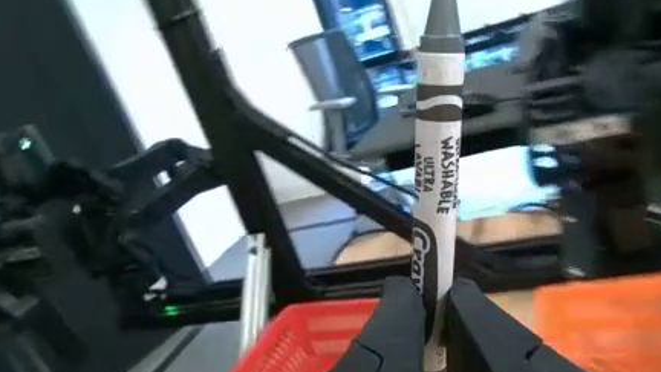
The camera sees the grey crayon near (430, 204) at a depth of 94 millimeters.
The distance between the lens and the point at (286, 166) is 505 millimeters.
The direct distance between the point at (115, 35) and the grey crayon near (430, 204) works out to 2721 millimeters.
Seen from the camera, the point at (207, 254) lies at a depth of 2838 millimeters.
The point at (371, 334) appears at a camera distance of 75 millimeters.
